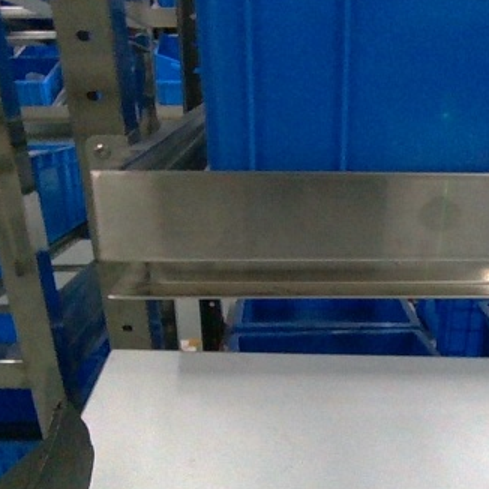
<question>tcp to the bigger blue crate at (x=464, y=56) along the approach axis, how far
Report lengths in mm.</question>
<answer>379mm</answer>
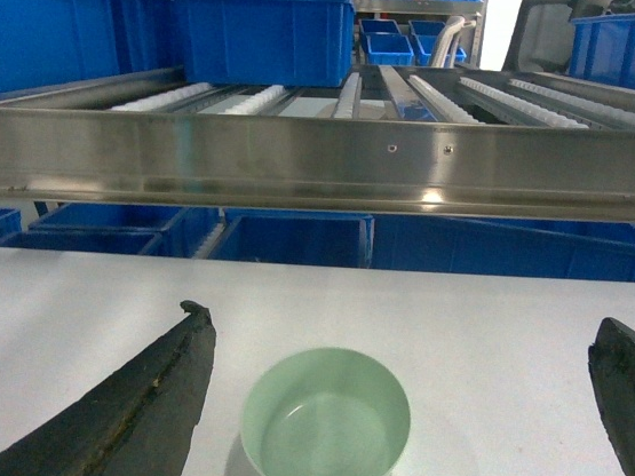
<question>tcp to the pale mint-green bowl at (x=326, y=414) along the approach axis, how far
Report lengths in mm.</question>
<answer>171mm</answer>
